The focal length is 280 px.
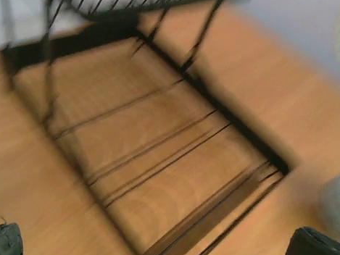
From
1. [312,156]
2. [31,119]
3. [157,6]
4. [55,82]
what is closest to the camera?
[157,6]

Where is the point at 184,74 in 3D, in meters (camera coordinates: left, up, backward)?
(-0.027, 0.102, -0.555)

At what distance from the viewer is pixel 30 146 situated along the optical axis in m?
0.393

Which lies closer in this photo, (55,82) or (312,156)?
(55,82)

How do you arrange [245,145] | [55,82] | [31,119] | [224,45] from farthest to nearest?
1. [224,45]
2. [245,145]
3. [55,82]
4. [31,119]

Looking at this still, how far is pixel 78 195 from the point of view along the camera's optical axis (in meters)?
0.368

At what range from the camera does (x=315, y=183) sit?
1.675 ft

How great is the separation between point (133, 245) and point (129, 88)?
0.273m

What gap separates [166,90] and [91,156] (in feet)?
0.675

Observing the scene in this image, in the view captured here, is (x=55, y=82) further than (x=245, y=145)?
No

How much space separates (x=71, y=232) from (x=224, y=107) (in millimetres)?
328

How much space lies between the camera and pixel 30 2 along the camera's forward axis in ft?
1.600

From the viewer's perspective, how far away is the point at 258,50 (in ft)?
2.453

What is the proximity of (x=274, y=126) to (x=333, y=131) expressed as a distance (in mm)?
147

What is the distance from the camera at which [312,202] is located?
48.0 centimetres

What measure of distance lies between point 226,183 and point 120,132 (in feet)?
0.608

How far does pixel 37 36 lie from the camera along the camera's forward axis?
543 mm

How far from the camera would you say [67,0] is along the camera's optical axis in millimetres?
237

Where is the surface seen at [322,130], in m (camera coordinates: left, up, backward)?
(-0.319, -0.006, -0.615)

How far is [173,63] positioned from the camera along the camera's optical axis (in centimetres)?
56.6

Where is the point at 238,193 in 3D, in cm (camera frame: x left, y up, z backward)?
(-10.5, -10.2, -44.4)

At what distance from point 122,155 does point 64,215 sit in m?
0.117
